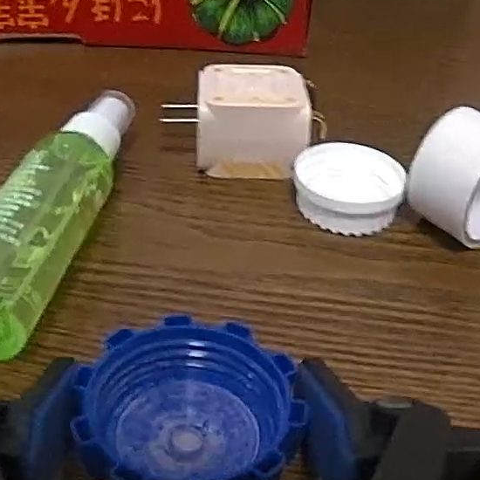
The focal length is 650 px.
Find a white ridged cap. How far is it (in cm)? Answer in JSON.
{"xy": [349, 187], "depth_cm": 22.5}
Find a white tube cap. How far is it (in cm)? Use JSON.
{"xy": [476, 174], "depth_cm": 19.5}
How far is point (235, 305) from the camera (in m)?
0.20
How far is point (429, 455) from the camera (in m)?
0.08
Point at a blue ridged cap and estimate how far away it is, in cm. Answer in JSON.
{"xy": [184, 414], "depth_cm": 13.3}
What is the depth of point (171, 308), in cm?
19.9
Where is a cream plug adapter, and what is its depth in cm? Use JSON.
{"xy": [252, 131], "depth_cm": 24.4}
